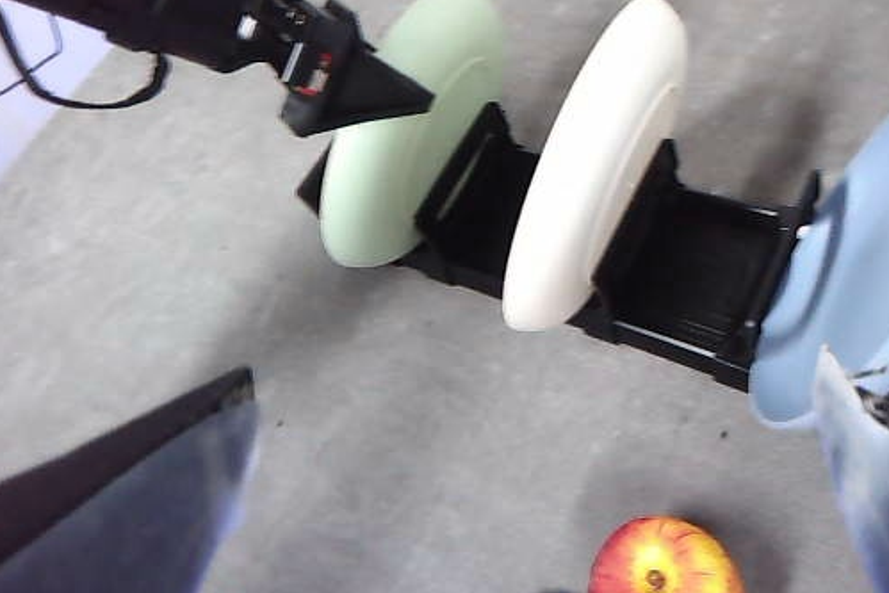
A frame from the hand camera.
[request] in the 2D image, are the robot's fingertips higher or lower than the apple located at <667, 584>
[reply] higher
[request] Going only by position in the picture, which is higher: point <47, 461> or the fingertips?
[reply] the fingertips
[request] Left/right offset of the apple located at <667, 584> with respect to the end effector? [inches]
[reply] 2.2in to the right
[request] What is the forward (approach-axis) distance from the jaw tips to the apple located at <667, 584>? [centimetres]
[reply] 17.1cm
